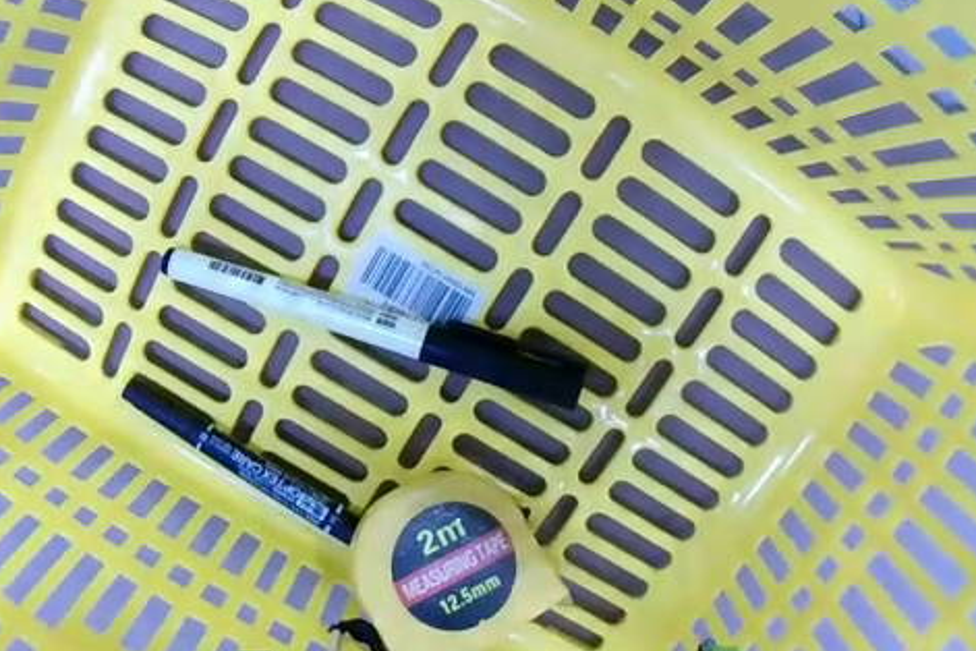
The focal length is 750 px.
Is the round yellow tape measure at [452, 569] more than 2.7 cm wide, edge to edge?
yep
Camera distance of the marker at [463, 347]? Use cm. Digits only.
22.3
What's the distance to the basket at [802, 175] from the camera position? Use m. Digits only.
0.200
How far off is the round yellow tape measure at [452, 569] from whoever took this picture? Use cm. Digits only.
22.6
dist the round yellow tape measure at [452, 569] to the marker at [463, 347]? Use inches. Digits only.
2.6
